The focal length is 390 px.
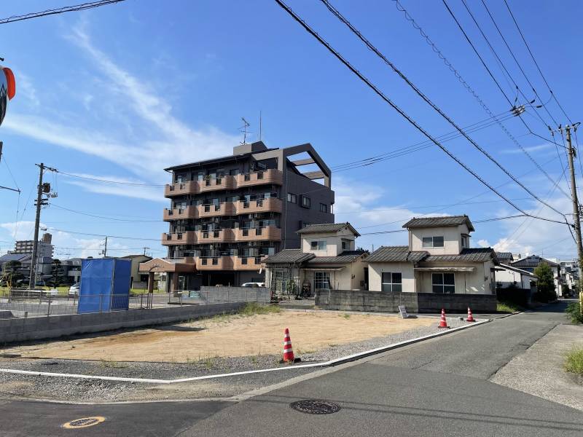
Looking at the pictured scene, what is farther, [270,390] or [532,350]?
[532,350]

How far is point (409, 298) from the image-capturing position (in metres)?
26.6

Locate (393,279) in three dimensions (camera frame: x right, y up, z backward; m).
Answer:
(8.28, -4.95, -31.89)

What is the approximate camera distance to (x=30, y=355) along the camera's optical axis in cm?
1146

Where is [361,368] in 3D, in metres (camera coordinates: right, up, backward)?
(1.61, -3.44, -8.99)

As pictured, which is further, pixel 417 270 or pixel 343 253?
pixel 343 253

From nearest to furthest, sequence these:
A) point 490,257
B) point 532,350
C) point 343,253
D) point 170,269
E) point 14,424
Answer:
point 14,424 < point 532,350 < point 490,257 < point 343,253 < point 170,269

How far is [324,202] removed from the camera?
51531 millimetres

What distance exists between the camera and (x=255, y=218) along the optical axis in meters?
44.7

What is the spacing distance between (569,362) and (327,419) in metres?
7.23

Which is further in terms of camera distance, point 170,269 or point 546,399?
point 170,269

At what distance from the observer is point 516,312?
2719 cm

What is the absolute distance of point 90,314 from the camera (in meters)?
16.6

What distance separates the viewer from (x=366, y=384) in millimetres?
7383

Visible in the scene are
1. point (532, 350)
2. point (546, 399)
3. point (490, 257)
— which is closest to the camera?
point (546, 399)

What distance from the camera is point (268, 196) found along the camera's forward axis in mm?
44031

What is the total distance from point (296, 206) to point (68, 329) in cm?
3247

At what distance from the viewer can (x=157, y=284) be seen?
55.1 metres

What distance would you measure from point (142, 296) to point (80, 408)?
14584mm

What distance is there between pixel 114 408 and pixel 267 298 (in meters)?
25.3

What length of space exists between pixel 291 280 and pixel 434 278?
12.9 meters

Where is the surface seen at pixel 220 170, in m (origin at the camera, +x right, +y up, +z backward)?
(-8.85, 6.04, -48.81)

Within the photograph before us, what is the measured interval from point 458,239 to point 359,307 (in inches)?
384
